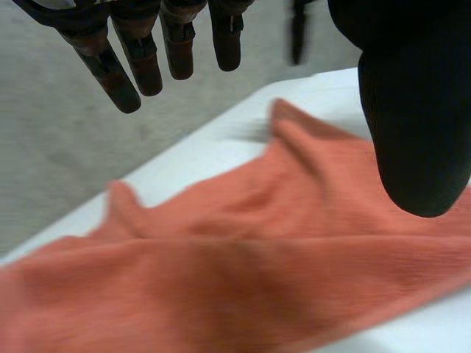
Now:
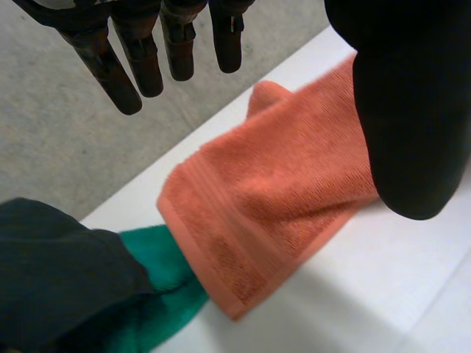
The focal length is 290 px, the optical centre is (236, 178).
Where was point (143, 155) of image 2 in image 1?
[12, 235]
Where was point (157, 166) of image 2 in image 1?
[24, 248]
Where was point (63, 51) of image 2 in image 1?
out of view
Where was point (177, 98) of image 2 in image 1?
[59, 176]
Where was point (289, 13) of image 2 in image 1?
[187, 98]
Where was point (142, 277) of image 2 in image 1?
out of view
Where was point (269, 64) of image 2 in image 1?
[166, 143]
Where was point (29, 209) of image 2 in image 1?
out of view
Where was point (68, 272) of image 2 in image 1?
out of view
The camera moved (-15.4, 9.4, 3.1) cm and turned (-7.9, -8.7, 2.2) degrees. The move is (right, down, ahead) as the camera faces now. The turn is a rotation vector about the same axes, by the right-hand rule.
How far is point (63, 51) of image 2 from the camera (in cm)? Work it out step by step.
Same point in image 1: out of view, so can't triangulate
Depth ≈ 49.2 cm
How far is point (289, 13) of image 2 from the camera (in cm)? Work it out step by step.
Same point in image 1: (187, 98)
Lens distortion: small
Corrected for the turn = (187, 98) rotated by (7.9, 8.7, -2.2) degrees = (226, 56)
Parallax in x = 226 - 289 = -63 px
Pixels from centre = 226 - 236 = -10 px
Depth = (focal length * move right - pixels from centre * move ahead) / parallax = (290 * (-15.4) - (-10) * 3.1) / (-63) = (-4466 - (-31)) / (-63) = -4435 / (-63) = 70.4 cm
